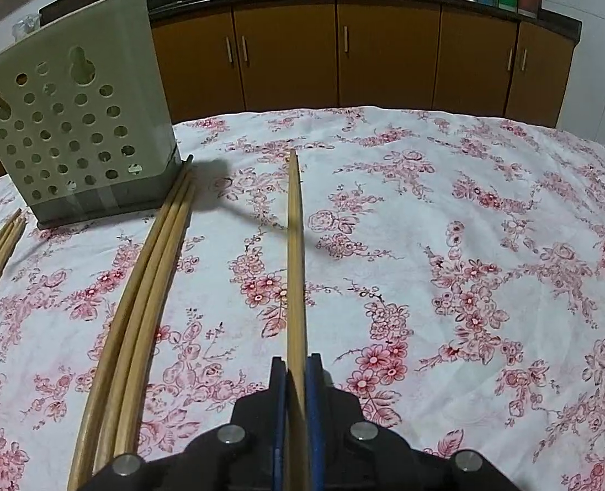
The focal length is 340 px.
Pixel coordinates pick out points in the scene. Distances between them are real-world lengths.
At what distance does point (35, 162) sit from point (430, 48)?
4.668 ft

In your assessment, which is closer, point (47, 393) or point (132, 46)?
point (47, 393)

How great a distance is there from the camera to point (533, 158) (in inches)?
10.66

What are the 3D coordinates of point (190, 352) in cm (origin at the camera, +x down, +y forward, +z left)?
(4.6, 13.7, 4.9)

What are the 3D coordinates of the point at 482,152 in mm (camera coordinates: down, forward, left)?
(-89, 271, -162)

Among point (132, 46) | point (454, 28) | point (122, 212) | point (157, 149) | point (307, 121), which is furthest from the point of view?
point (454, 28)

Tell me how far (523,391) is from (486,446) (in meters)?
0.032

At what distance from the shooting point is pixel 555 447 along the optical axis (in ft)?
0.298

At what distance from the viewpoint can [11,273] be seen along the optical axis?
0.597 feet

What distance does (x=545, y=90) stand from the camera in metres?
1.216

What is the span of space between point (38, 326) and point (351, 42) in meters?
1.355

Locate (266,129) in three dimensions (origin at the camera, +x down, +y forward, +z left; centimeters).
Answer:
(-10.7, 29.7, 3.2)

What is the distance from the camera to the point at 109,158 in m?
0.191

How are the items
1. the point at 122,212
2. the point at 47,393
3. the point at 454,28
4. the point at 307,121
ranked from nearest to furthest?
1. the point at 47,393
2. the point at 122,212
3. the point at 307,121
4. the point at 454,28

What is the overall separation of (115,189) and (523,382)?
0.857ft

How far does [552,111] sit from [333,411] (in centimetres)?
190.8

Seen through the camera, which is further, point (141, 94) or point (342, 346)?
point (141, 94)

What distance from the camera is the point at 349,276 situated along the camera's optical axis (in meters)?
0.166

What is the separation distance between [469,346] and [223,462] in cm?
11.5

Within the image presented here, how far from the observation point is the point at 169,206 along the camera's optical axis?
0.674 ft

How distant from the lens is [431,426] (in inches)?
4.23

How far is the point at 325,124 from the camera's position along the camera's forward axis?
11.82 inches

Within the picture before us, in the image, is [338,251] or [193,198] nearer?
[338,251]
